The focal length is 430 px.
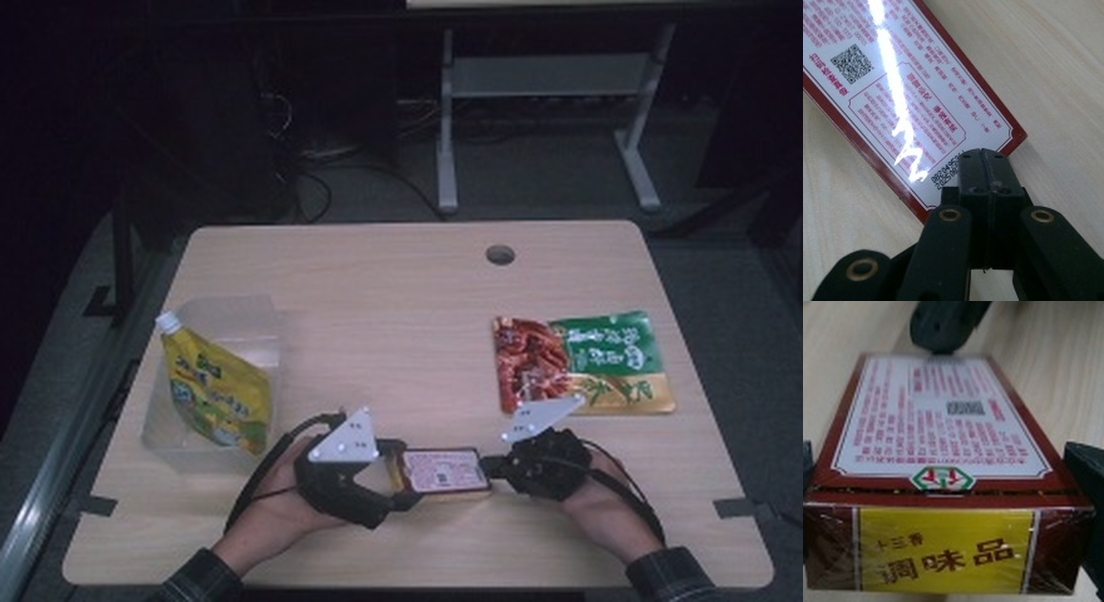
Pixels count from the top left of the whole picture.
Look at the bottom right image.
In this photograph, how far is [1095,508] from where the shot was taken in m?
0.09

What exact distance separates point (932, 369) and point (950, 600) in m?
0.09

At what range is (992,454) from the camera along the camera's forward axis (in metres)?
0.10

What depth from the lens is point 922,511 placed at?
3.03 inches

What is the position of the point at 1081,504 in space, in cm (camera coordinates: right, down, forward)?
(2.3, 1.0, 8.2)

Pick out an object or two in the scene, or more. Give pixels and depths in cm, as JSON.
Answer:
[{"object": "white printed label", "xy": [940, 420], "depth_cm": 11.4}]

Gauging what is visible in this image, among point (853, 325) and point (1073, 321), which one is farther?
point (1073, 321)

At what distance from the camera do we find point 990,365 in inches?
7.03

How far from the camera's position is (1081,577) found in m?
0.16

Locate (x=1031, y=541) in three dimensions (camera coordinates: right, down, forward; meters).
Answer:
(0.014, 0.017, 0.082)

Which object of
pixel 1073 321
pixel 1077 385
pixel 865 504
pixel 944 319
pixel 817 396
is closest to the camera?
pixel 865 504

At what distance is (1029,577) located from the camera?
3.34 inches

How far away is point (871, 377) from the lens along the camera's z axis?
16.0 centimetres

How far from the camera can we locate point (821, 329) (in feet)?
0.73

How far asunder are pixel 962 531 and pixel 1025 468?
0.02m

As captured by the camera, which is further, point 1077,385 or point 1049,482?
point 1077,385

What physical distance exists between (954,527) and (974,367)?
0.11m
